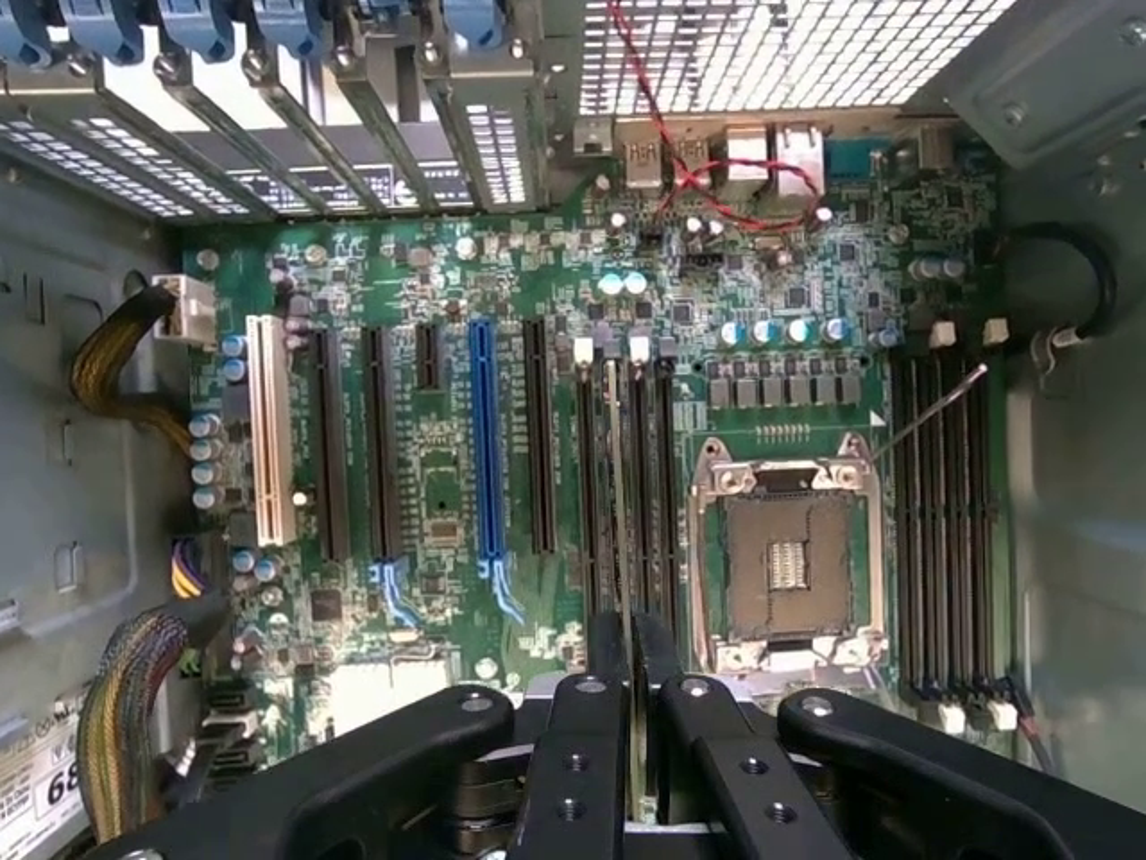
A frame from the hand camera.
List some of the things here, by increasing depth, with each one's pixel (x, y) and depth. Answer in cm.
1. multicolored cable bundle: [120, 794], 19.7 cm
2. multicolored cable bundle: [99, 362], 20.7 cm
3. black cable: [1102, 318], 23.4 cm
4. multicolored cable bundle: [187, 579], 24.1 cm
5. red wire: [684, 178], 26.3 cm
6. blue plastic clip: [387, 576], 26.4 cm
7. blue plastic clip: [496, 570], 26.6 cm
8. black cable: [1026, 726], 27.3 cm
9. green motherboard: [444, 445], 27.9 cm

